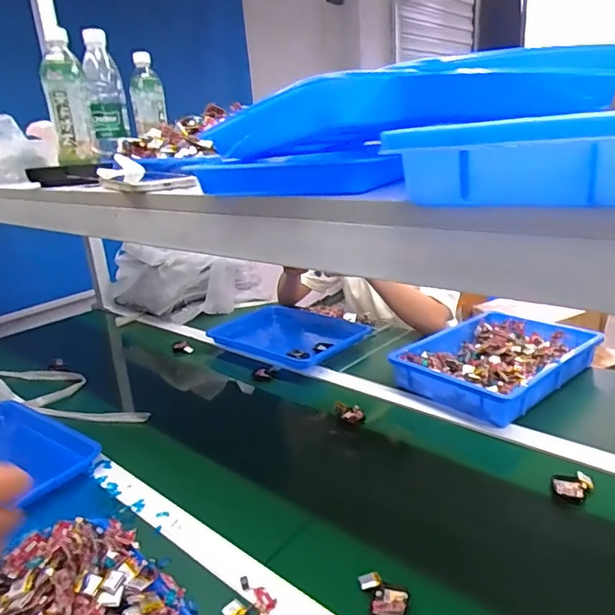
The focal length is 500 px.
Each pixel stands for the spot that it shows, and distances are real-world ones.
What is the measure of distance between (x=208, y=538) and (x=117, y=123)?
0.621 meters

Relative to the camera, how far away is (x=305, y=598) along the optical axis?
528 mm

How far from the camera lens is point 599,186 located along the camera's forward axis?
0.236m

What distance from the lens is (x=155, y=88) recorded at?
93.0 cm

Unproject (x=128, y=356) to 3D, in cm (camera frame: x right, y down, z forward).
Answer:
(-53.8, 14.8, 151.1)

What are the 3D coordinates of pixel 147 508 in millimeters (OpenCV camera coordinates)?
(-211, 266, 663)

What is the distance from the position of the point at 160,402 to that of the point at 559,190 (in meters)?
1.437

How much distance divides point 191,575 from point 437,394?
482mm

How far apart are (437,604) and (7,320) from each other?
179.1 centimetres

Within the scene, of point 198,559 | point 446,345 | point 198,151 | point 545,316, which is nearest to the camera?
point 198,559

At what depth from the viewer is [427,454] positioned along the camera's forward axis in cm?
125.0

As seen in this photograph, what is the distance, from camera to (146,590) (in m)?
0.492

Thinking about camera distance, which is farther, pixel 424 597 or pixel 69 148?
pixel 69 148

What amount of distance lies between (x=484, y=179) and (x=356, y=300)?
106.5cm

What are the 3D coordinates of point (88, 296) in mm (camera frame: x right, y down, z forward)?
(-886, -43, 2030)

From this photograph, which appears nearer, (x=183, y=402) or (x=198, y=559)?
(x=198, y=559)

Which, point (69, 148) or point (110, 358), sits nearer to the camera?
point (69, 148)

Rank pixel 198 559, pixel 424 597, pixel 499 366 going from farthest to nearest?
pixel 499 366 → pixel 198 559 → pixel 424 597

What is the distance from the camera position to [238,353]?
1221mm

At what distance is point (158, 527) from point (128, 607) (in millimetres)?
157

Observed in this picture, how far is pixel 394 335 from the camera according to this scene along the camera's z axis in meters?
1.172

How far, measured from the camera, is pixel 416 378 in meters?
0.881

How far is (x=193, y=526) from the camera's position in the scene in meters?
0.630
